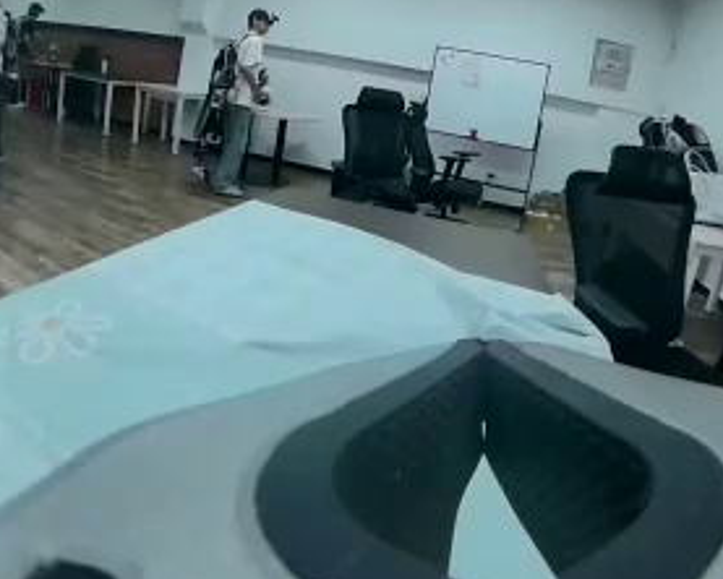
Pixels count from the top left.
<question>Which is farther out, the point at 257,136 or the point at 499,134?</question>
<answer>I'd go with the point at 257,136.</answer>
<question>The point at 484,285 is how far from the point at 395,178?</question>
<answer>Roughly 2.08 m.</answer>
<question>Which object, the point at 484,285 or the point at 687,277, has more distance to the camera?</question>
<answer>The point at 687,277 is more distant.</answer>
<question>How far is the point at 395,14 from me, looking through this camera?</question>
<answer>Around 3.64 m.</answer>
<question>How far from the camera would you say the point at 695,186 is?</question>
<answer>Approximately 1.43 m.</answer>
